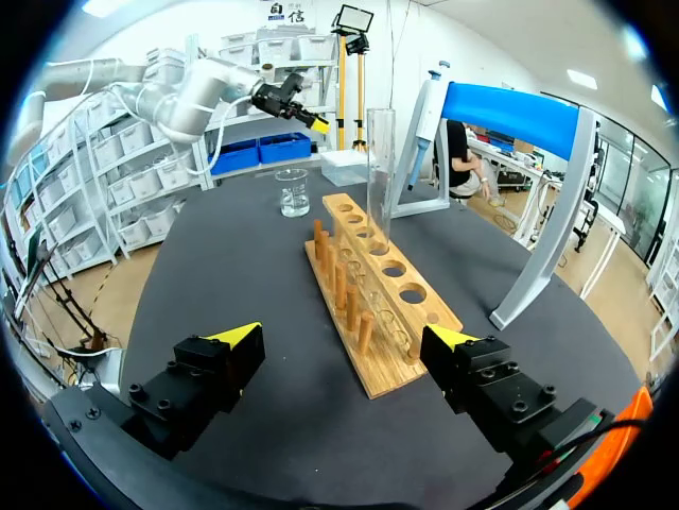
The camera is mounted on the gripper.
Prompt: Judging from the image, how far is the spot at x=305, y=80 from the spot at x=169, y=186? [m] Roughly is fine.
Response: 1.3 m.

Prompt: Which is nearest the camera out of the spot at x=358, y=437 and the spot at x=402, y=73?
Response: The spot at x=358, y=437.

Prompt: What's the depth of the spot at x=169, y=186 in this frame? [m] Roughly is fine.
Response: 1.3 m.

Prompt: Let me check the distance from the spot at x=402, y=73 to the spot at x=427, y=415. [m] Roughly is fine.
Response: 2.9 m.

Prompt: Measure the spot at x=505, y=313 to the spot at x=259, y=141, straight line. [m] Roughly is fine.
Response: 2.2 m.

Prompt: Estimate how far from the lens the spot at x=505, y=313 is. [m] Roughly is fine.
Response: 0.2 m.

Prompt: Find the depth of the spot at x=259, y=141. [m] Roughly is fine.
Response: 1.8 m.

